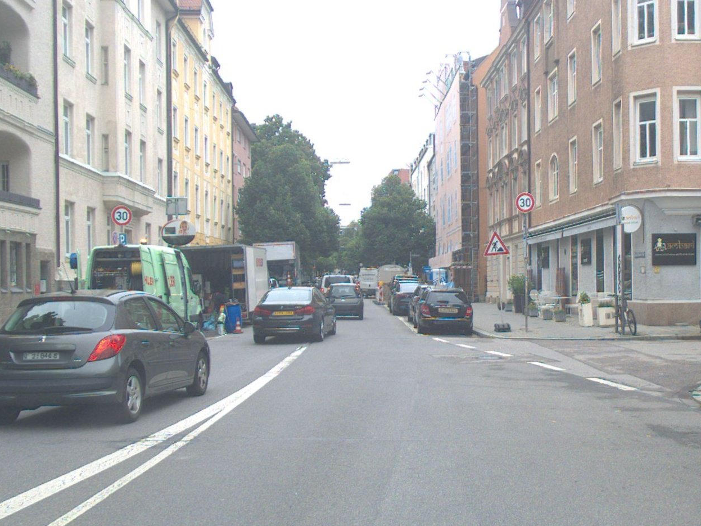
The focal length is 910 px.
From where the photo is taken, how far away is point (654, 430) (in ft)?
32.0

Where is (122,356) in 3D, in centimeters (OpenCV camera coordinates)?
(-250, 98, 1023)

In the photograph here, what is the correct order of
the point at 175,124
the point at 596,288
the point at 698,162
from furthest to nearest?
the point at 175,124 → the point at 596,288 → the point at 698,162

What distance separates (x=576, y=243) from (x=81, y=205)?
19654 millimetres

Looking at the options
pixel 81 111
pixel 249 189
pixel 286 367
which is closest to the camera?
pixel 286 367

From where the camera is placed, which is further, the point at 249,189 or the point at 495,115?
the point at 249,189

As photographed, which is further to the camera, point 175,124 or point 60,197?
point 175,124

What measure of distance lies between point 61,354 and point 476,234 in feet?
186

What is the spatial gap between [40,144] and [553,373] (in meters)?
22.2

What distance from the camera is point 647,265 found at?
2695 cm

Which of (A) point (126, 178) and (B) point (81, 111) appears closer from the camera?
(B) point (81, 111)

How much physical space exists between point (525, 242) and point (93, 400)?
128 ft

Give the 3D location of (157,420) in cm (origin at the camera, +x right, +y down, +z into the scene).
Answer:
(-225, 175, 1081)

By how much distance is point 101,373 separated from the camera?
10.1m

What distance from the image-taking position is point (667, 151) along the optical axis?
2648 centimetres

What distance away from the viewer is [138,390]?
10708 millimetres

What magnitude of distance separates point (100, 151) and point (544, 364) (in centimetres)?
2684

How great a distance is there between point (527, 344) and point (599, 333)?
3.41 meters

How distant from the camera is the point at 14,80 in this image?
1142 inches

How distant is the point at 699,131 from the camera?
2655 centimetres

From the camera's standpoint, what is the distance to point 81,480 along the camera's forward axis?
7472 millimetres

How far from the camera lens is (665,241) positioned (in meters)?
26.8

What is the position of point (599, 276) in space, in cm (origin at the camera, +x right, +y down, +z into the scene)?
(913, 46, 3267)
